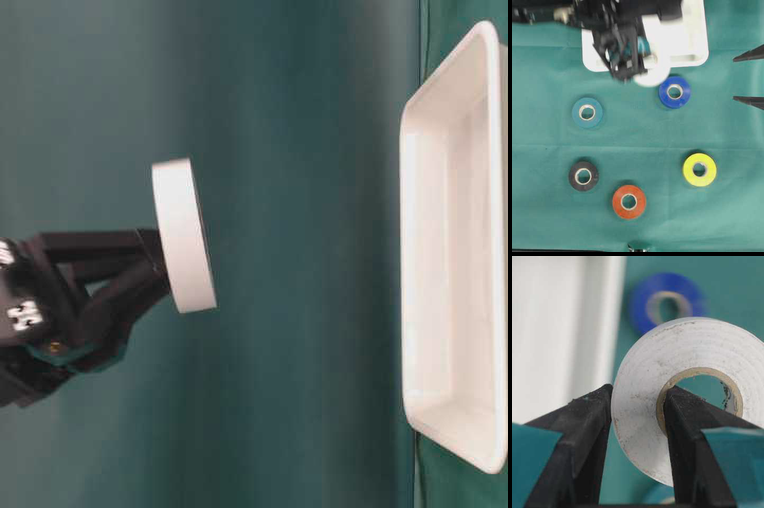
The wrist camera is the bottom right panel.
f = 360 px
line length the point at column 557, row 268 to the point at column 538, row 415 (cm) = 28.3
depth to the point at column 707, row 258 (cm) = 38.2
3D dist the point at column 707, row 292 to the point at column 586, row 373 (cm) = 15.5
